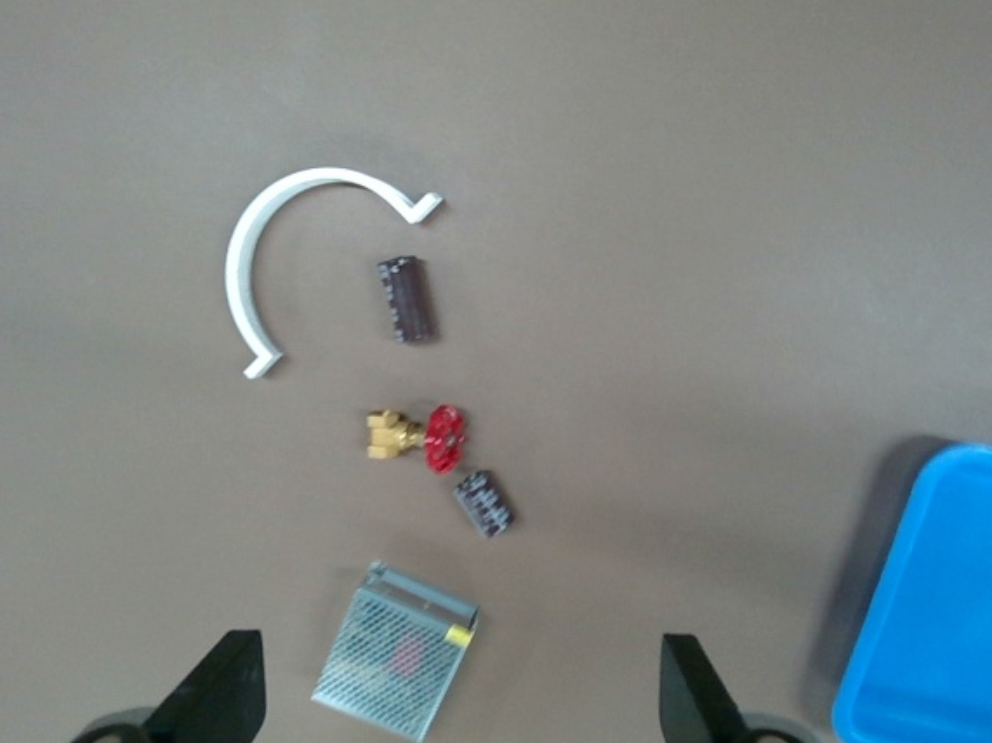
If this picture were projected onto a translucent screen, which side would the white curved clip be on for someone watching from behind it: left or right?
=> right
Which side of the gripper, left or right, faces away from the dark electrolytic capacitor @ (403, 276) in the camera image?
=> right
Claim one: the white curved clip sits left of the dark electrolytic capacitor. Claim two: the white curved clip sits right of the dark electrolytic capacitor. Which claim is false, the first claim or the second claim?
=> the second claim
